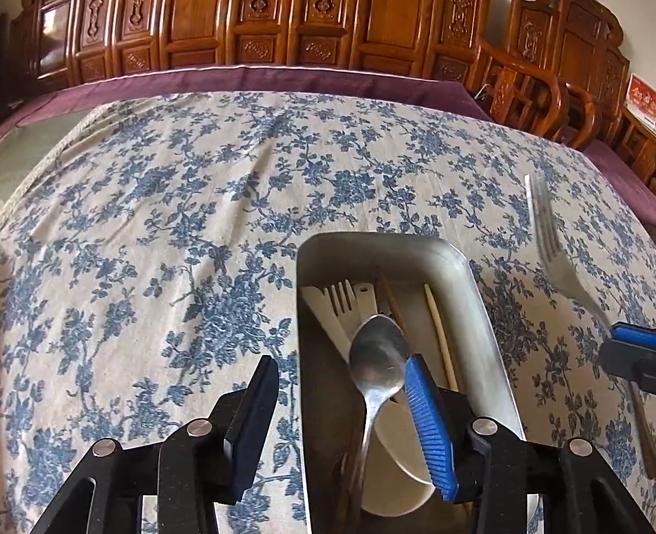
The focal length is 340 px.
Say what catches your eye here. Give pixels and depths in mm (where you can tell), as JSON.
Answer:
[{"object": "blue flower cloth", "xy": [153, 247], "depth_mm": 277}, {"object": "metal spoon", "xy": [378, 353]}, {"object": "white fork", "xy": [341, 298], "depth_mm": 235}, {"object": "metal tray", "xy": [470, 344], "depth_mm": 213}]

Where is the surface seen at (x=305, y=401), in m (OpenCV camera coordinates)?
(-0.015, 0.086, 0.204)

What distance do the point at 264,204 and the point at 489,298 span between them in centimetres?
23.4

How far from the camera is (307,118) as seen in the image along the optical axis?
0.47 m

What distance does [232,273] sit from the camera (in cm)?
26.8

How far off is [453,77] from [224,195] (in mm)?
1106

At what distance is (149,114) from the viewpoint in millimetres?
452

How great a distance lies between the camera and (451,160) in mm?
432

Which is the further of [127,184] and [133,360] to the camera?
[127,184]

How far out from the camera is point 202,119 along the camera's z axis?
0.45 meters

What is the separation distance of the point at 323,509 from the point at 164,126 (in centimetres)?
50.6

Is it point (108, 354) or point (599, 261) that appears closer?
point (108, 354)

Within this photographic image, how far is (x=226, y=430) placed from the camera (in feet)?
0.25

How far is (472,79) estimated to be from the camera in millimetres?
1014

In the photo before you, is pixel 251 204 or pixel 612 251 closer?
pixel 251 204

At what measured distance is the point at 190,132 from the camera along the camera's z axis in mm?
419

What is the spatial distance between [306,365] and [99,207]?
28.9cm

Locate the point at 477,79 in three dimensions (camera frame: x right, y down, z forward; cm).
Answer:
(52.9, -68.1, 98.3)
